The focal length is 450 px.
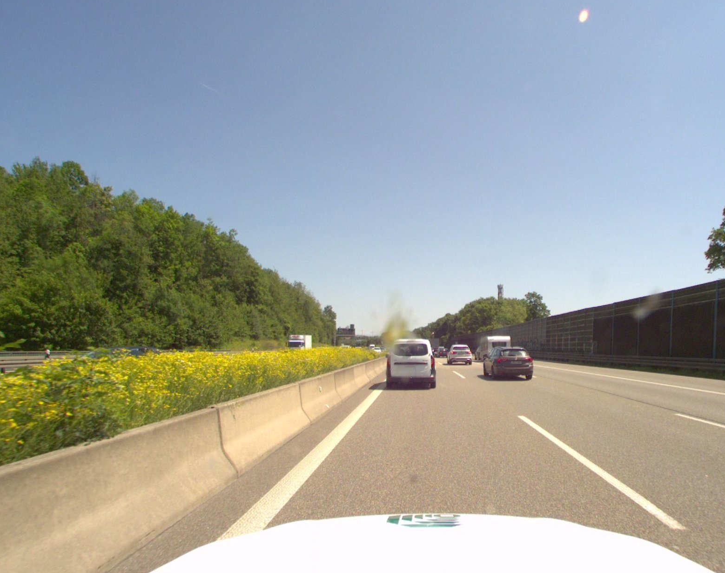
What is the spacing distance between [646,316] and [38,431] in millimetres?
32974

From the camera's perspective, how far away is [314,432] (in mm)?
7975

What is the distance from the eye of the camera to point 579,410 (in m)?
9.76

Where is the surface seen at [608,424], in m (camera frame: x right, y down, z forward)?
(4.69, 2.58, 7.84)

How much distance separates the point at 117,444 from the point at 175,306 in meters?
58.0

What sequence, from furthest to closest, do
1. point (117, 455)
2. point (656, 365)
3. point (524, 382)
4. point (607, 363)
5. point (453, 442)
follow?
point (607, 363) → point (656, 365) → point (524, 382) → point (453, 442) → point (117, 455)

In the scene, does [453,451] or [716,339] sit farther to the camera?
[716,339]

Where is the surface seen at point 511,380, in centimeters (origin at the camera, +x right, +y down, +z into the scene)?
(657, 405, 1878)

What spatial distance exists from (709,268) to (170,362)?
57.4 m

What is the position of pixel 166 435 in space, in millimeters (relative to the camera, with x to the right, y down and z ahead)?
(-1781, 1373, 4282)

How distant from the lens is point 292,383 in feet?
29.0

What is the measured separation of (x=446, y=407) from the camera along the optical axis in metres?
10.7

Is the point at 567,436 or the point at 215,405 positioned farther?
the point at 567,436

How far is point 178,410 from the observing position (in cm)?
487

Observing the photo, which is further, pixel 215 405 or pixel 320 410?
pixel 320 410

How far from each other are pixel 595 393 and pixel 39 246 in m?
60.3

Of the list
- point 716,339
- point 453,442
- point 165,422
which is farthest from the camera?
point 716,339

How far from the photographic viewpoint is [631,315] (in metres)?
30.6

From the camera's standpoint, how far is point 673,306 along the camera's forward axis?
2547cm

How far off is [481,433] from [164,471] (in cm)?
515

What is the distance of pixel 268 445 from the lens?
6398 millimetres

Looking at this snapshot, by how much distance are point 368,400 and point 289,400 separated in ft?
16.2

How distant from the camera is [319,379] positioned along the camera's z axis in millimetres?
10507
